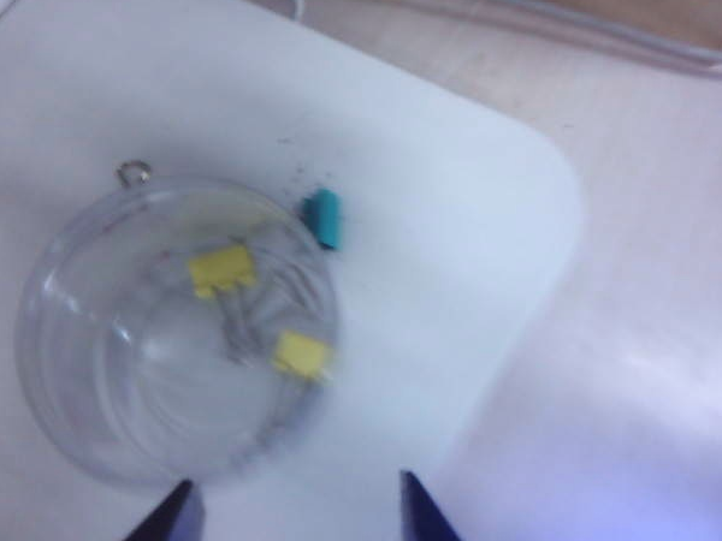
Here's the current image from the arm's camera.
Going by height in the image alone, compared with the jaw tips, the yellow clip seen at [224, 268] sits higher.
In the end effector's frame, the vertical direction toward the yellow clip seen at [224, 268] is down.
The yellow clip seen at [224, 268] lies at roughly 9.2 inches from the camera.
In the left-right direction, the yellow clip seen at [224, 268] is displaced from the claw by 1.9 inches left.
